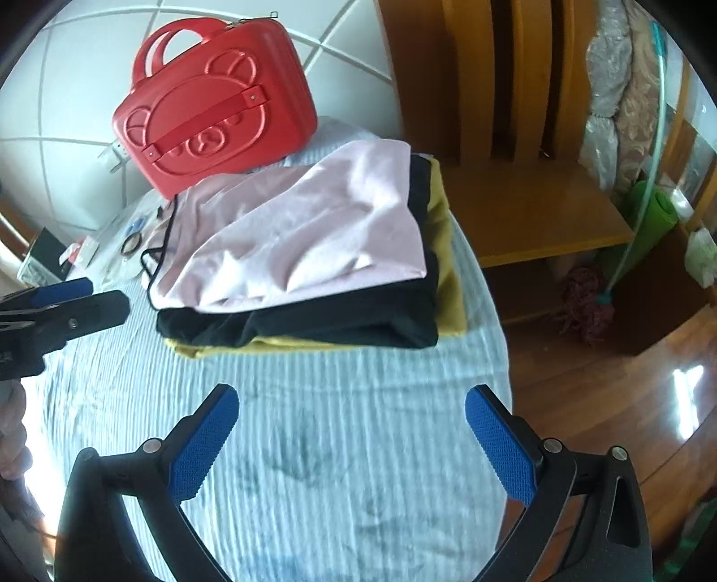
- What's the distance between the point at (253, 444) and the point at (386, 327) in millimeters? Roughly is fine. Digits only.
= 134
- What's the distance between the point at (295, 327) and the point at (363, 282) in millimeters? Roughly is fine. Digits only.
= 51
- What's the distance between the point at (285, 479) and the point at (382, 80) in millimeters? Roughly is fine. Digits only.
= 670
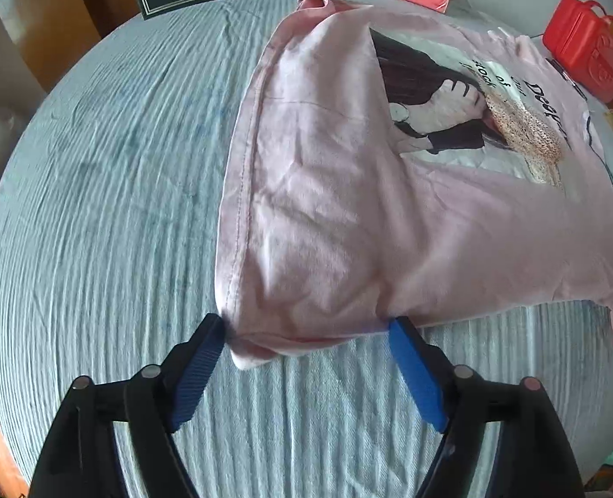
- What's the distance between the point at (140, 307) and the point at (419, 308) in millimeters? Roughly is fine. Digits only.
= 146
- What's the distance between the point at (318, 233) and the point at (502, 366) in millimeters? Roughly is fine. Digits only.
= 132
- What's the distance between the point at (450, 85) and the point at (119, 85) in millimeters? Roughly is fine. Digits only.
= 334
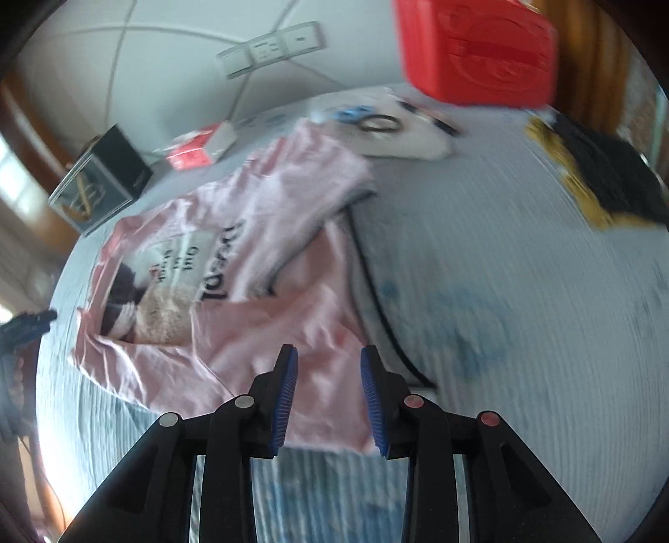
- What's the distance between the point at (479, 229) and the point at (264, 318) in millimeters? Roughly is fine. Digits only.
= 212
- What's the distance between the point at (299, 465) and the point at (439, 142) in millimeters? Roughly is fine. Digits only.
= 384
- What's the distance between the point at (162, 359) and the point at (305, 371) in millimeters? Roughly is fine. Digits only.
= 163
